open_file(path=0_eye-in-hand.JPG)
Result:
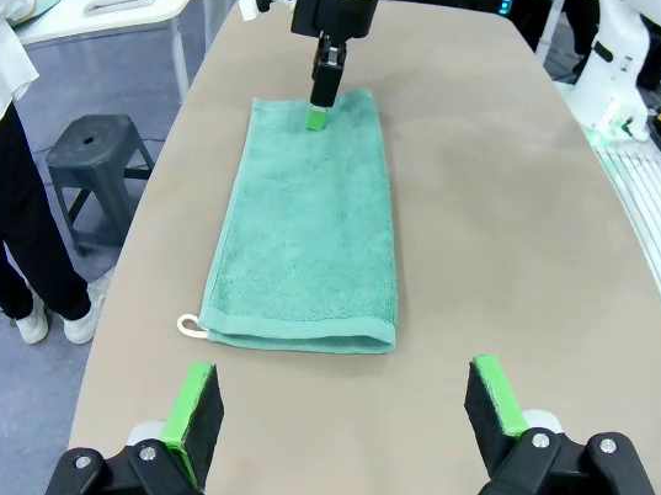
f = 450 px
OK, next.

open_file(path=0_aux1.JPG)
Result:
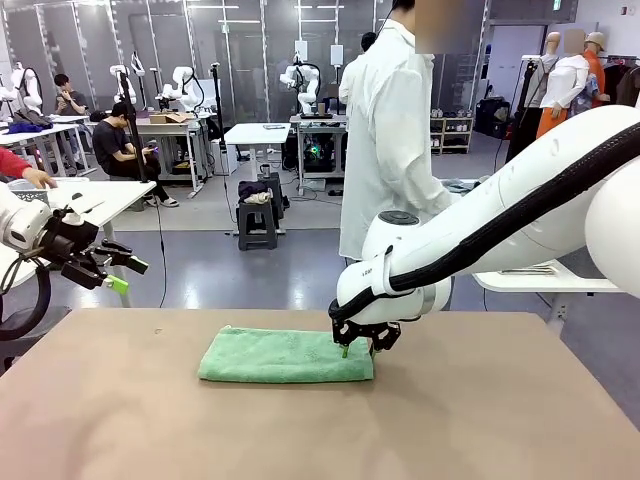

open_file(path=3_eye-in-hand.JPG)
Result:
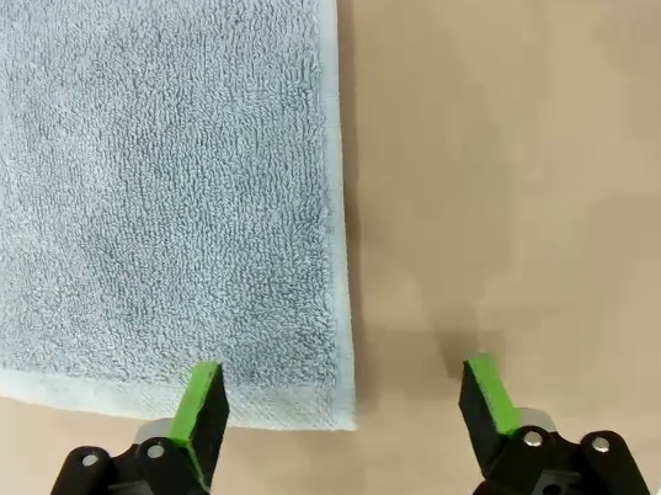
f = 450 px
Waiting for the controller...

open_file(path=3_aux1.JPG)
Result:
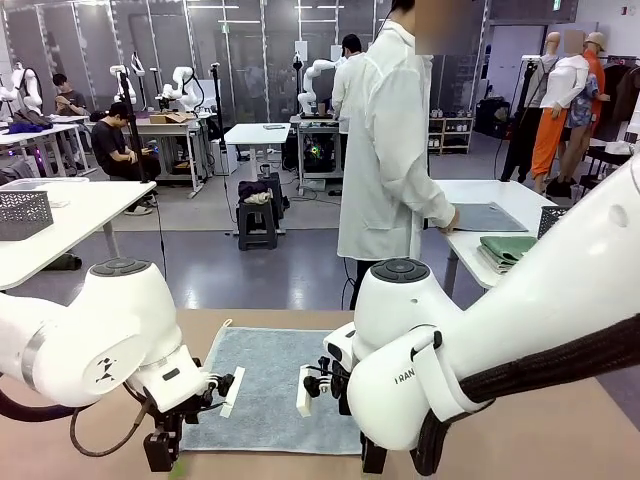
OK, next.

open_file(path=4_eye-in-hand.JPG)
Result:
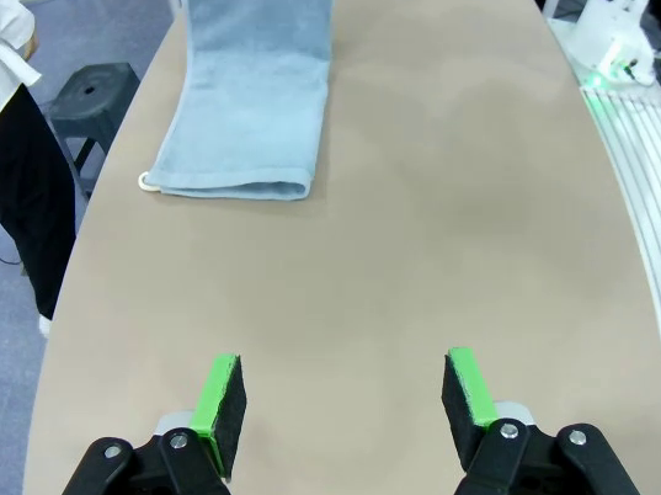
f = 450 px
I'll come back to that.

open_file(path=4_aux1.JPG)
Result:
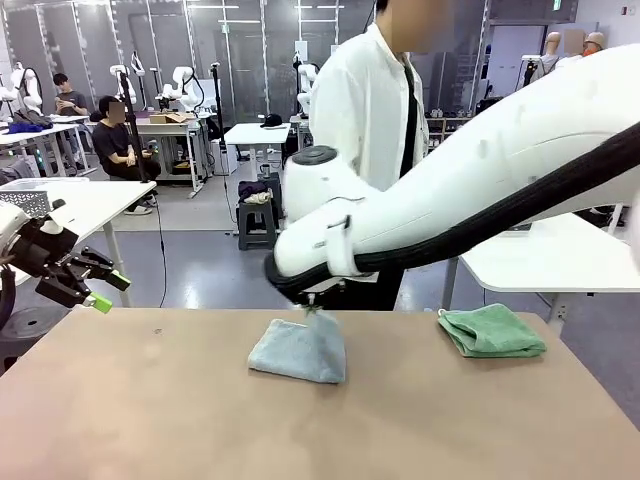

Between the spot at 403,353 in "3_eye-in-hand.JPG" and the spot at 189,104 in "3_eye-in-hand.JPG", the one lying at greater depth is the spot at 403,353 in "3_eye-in-hand.JPG".
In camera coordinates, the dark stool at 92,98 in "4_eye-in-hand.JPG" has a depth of 48.3 in.
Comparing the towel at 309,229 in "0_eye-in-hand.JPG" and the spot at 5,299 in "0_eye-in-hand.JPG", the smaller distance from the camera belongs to the towel at 309,229 in "0_eye-in-hand.JPG".
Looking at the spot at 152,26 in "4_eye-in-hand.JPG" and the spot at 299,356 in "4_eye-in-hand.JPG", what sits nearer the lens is the spot at 299,356 in "4_eye-in-hand.JPG".
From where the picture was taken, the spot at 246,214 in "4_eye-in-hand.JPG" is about 16.8 in away.
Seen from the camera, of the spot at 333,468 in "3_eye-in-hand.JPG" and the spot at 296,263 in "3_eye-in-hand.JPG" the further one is the spot at 333,468 in "3_eye-in-hand.JPG".
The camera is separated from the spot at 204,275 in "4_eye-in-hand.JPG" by 15.6 in.
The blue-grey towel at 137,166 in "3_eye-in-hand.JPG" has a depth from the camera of 5.3 in.
